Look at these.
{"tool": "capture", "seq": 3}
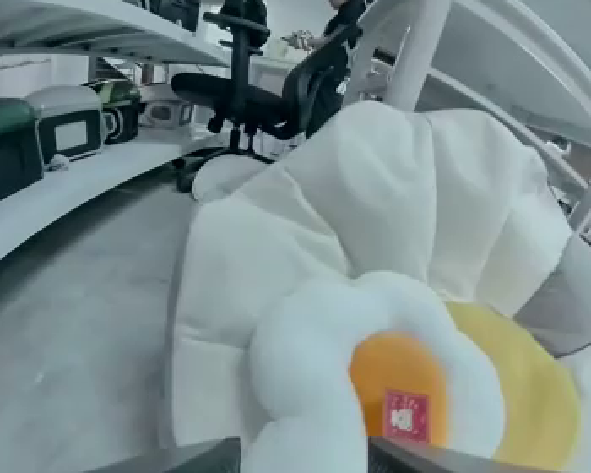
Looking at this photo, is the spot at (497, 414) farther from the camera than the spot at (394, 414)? Yes
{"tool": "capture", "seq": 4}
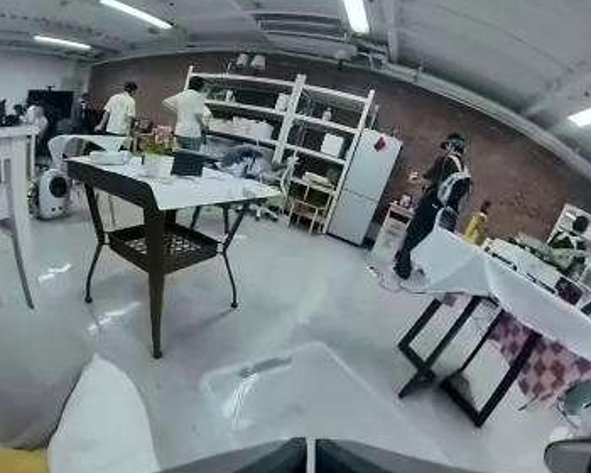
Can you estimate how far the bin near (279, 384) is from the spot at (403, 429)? 16.1 inches
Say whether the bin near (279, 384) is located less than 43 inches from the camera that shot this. Yes
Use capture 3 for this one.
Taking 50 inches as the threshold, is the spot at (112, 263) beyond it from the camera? No
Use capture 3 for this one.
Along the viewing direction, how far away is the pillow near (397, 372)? 7.2 inches
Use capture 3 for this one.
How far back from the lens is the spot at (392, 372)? 7.2 inches
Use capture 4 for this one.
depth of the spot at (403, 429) 20.7 inches
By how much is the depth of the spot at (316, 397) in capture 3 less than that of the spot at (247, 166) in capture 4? 90.7 inches
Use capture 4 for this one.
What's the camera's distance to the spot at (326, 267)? 97.0 inches
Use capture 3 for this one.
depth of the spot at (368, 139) 13.9 inches
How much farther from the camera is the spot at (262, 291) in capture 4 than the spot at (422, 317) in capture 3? 55.3 inches
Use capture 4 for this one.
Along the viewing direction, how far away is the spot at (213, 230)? 102.1 inches
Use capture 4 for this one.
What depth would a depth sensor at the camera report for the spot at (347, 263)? 108.3 inches
